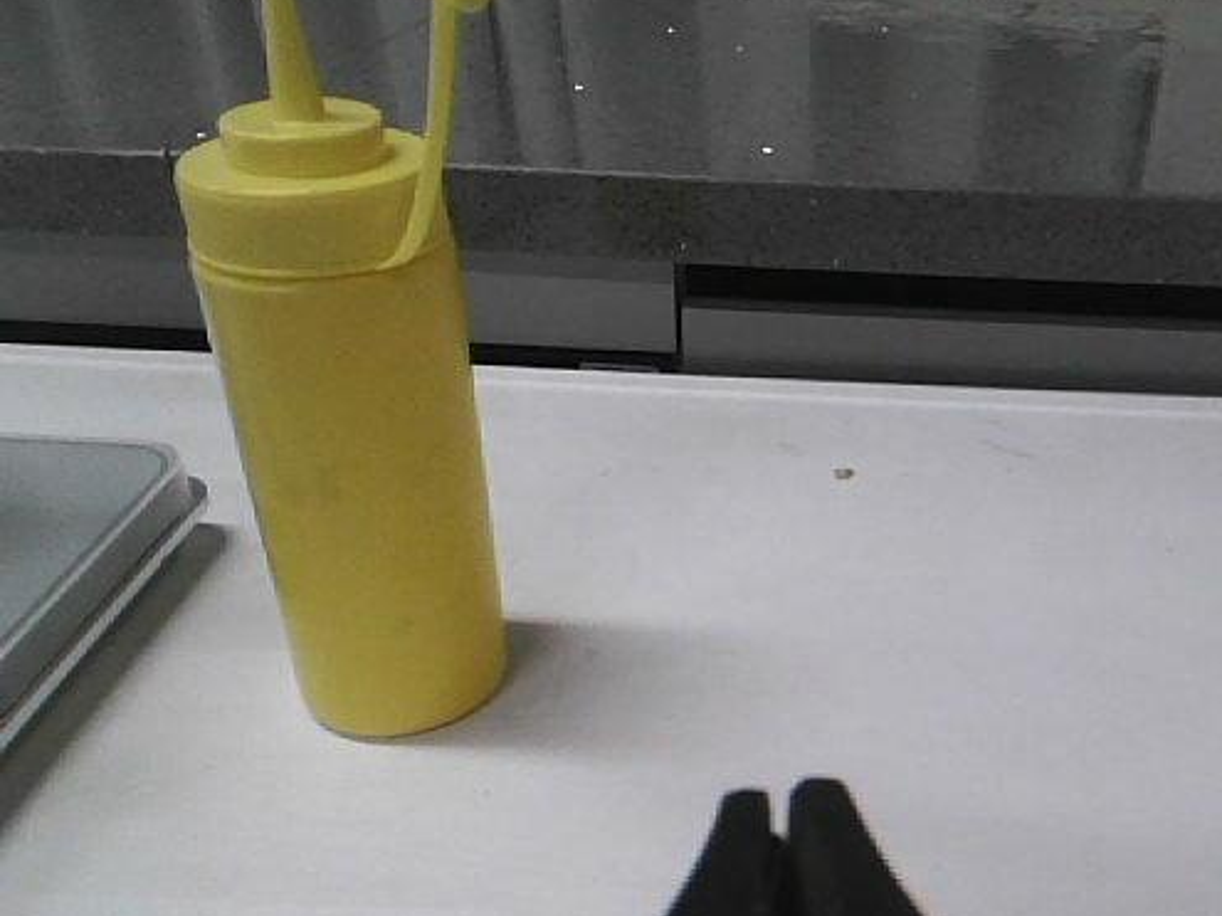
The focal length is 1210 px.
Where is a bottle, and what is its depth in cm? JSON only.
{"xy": [327, 272], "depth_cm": 28.3}
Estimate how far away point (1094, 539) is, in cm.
46.6
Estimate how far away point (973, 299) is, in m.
0.585
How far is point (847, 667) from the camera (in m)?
0.397
